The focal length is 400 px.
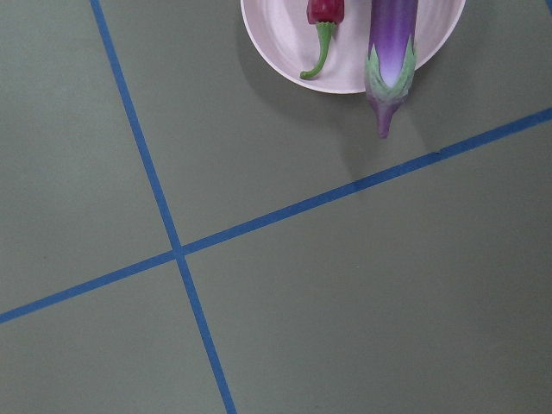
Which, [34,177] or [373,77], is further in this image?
[34,177]

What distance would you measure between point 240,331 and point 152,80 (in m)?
0.275

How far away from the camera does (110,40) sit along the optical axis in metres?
0.432

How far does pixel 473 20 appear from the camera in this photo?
1.173 ft

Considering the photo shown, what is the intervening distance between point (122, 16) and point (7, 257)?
29.9cm

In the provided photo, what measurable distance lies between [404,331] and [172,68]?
1.139ft

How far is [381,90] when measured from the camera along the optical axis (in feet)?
1.030

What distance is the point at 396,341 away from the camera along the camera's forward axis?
1.213ft

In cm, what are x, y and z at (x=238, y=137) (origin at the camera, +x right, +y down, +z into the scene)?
(-3.8, -7.1, 40.2)

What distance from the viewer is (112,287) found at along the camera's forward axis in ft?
1.406

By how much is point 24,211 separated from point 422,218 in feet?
1.399

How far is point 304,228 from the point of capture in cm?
38.7

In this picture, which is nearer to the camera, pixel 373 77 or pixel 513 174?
pixel 373 77

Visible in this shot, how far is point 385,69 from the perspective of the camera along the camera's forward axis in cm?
31.3

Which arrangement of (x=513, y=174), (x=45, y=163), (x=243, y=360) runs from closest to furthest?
1. (x=513, y=174)
2. (x=243, y=360)
3. (x=45, y=163)

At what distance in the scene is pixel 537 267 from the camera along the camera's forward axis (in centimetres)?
34.6

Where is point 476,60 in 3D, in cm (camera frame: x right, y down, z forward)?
(17.9, -13.2, 35.7)

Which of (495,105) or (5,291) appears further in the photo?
(5,291)

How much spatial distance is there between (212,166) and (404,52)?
20.6cm

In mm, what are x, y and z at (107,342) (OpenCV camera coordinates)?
(-181, 144, 429)

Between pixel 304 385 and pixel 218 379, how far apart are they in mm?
87

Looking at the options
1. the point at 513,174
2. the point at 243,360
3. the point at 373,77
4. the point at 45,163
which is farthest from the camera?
the point at 45,163

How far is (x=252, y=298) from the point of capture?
39.8 centimetres
